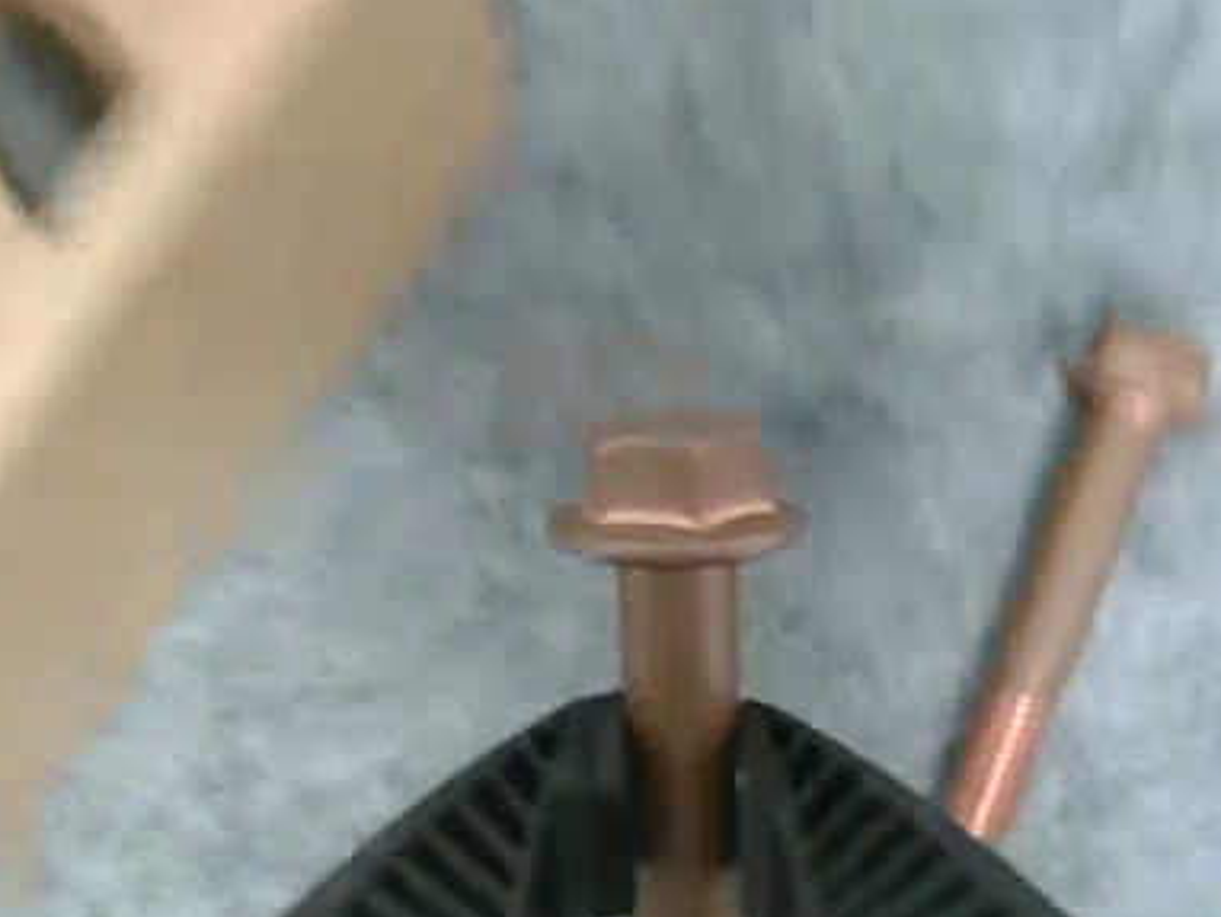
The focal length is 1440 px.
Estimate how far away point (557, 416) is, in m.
0.192
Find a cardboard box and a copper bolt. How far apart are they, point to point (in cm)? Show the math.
Cardboard box: pixel (91, 369), depth ≈ 13.1 cm
Copper bolt: pixel (1139, 378), depth ≈ 17.9 cm
Difference in the image plane ≈ 10.8 cm
Depth difference = 17.9 - 13.1 = 4.8 cm
Total distance = √(difference in the image plane² + depth difference²) = √(10.8² + 4.8²) = 11.8 cm
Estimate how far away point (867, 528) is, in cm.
19.2
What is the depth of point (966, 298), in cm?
19.3
